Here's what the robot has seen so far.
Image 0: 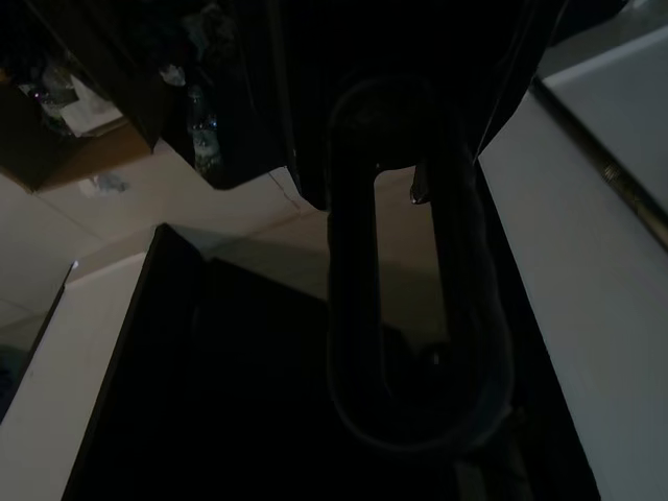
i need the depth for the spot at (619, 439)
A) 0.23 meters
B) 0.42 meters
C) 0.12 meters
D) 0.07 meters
B

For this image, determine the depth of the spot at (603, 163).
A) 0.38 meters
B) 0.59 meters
B

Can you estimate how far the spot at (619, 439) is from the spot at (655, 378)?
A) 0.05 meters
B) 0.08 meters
B

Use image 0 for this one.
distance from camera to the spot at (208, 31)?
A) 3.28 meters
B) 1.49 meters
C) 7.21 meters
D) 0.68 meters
D

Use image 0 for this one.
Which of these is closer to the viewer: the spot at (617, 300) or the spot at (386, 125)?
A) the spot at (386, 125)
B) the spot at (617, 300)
A

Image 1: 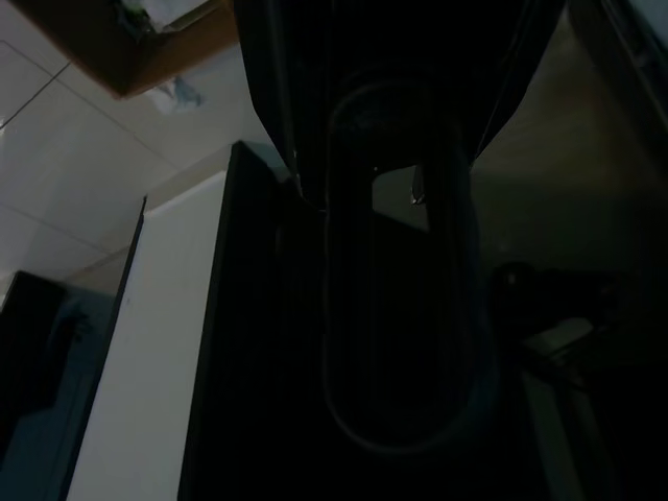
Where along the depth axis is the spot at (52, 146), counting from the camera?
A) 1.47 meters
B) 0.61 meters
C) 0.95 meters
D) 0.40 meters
C

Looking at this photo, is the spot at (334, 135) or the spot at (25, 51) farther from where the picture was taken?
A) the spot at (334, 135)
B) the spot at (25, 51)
B

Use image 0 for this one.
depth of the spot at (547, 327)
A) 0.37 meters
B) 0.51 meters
B

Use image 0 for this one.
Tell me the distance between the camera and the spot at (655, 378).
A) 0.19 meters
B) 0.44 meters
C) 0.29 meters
B

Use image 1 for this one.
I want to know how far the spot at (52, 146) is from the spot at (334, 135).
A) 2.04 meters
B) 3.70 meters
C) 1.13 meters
C

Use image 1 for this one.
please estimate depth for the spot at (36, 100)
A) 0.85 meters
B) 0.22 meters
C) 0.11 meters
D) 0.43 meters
A

